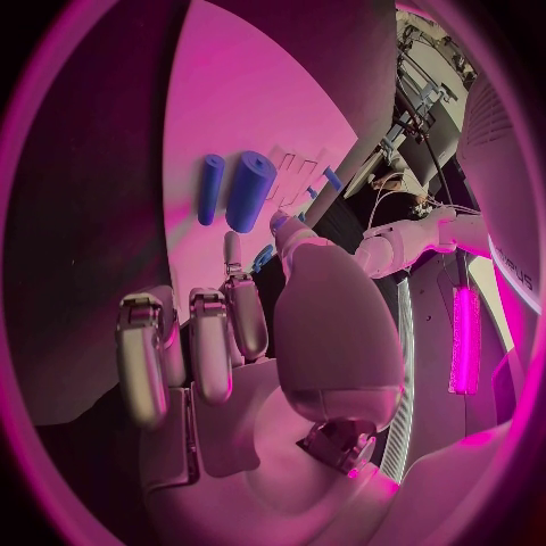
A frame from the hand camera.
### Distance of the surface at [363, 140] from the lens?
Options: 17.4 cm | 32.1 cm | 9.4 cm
32.1 cm

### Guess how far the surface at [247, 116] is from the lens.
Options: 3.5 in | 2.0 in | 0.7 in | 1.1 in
3.5 in

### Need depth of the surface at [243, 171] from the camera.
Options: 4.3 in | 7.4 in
4.3 in

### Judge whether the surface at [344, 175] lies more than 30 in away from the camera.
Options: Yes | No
No

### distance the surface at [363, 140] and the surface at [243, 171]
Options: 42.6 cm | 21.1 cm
42.6 cm

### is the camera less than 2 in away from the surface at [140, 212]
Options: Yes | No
No

